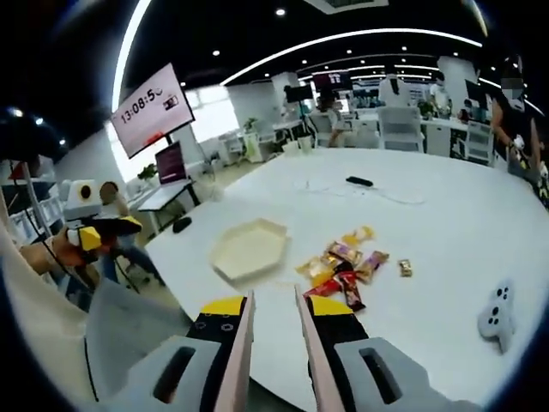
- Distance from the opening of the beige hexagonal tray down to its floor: 1in
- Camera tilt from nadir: 62 degrees
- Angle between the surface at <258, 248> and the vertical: 89 degrees
